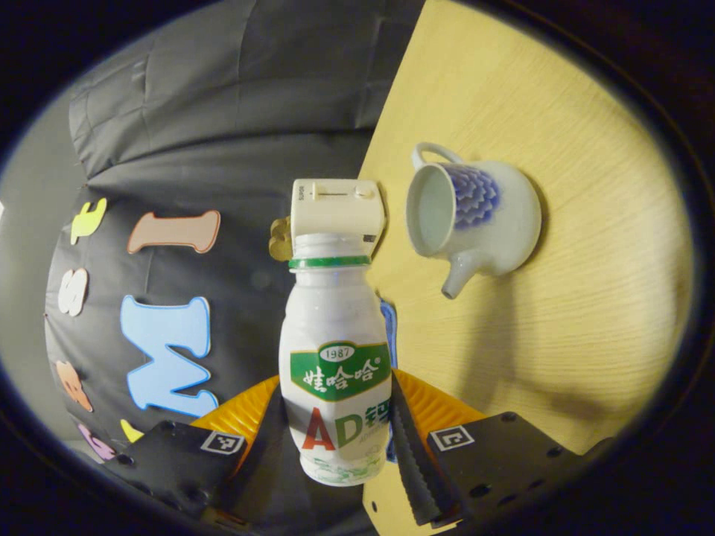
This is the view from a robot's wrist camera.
Depth comparison between the surface at (196, 246) and the toaster near (338, 208): which is farther? Answer: The surface at (196, 246)
How far does the surface at (459, 148) lie from the point of view of this shot? No need to be exact. Answer: 224 mm
Give an estimate of the distance between the surface at (284, 106) and the surface at (207, 129). No need to be exact. Answer: 340 mm
Tell me which of the surface at (513, 351) and the surface at (284, 106) sits nearer to the lens. Answer: The surface at (513, 351)
